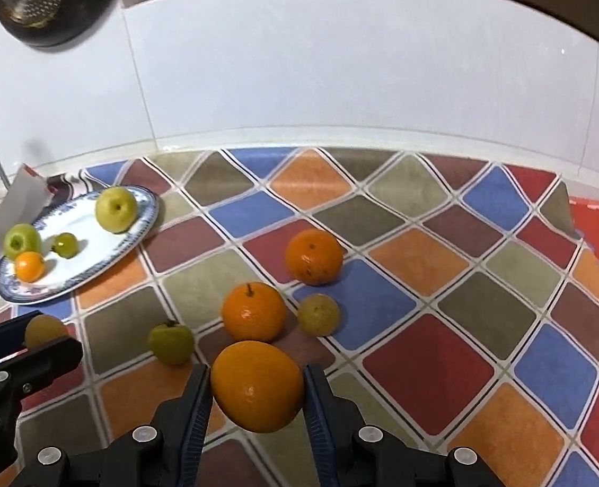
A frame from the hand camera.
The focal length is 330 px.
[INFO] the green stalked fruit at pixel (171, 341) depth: 18.2 cm
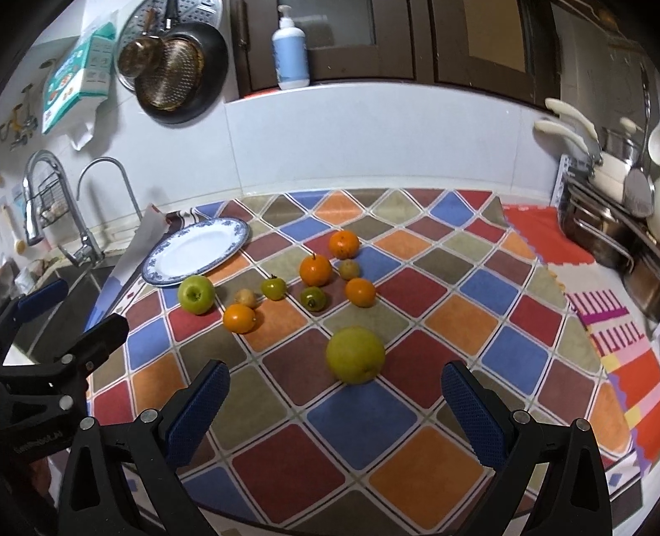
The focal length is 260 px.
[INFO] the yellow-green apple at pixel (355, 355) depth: 19.5 cm
